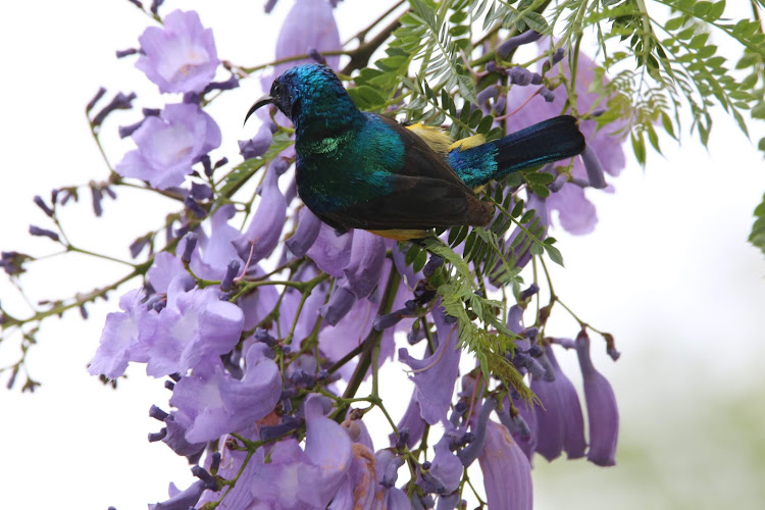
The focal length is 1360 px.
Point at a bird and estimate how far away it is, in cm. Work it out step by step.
Location: (398, 161)
Endpoints: (245, 121), (578, 152)
Apparent span = √((578 − 245)² + (152 − 121)²) = 334 px
Real span ≈ 10.5 cm
Distance from the camera = focal length × real span ÷ apparent span = 1360 × 10.5 ÷ 334 = 42.8 cm
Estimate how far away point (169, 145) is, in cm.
48.9
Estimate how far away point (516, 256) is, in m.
0.444
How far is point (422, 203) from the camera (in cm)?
41.6
